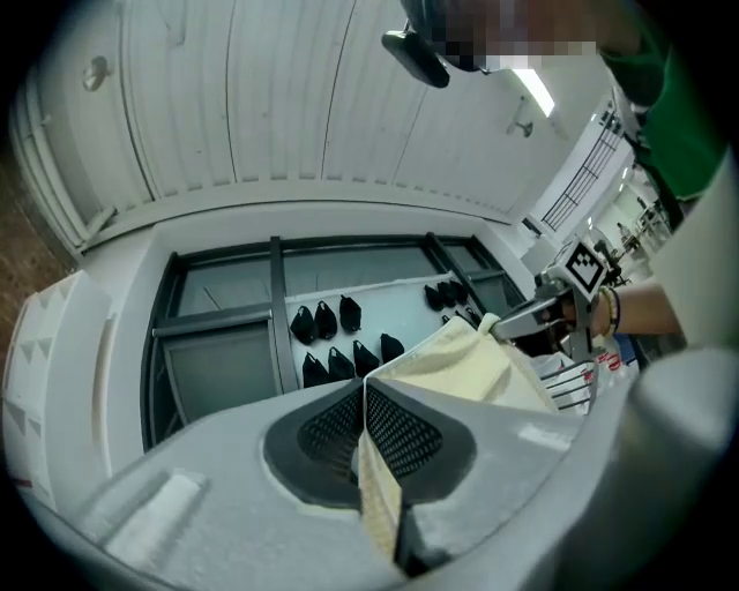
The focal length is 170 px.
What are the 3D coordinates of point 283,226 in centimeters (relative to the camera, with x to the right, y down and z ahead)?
(-68.1, -54.6, 132.8)

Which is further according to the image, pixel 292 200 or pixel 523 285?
pixel 523 285

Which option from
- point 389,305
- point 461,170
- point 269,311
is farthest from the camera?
point 461,170

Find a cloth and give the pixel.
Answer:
[463, 363]

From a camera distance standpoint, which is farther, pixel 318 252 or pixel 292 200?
pixel 318 252

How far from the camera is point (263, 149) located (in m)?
0.998

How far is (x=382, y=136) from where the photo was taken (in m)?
1.211

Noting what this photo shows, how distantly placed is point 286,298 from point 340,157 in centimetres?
125.6

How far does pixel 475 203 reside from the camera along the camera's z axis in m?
2.249

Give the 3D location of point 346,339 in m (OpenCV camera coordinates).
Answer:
(-0.120, 0.314, 1.116)

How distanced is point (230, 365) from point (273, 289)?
1.878 ft

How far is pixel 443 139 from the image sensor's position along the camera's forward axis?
4.364 feet

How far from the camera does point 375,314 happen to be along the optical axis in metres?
1.279

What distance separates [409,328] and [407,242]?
1.082m

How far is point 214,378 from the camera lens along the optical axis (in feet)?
2.738

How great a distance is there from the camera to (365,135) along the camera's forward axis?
3.838 feet

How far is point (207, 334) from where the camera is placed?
2.899 feet

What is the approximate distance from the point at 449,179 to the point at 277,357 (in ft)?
8.068
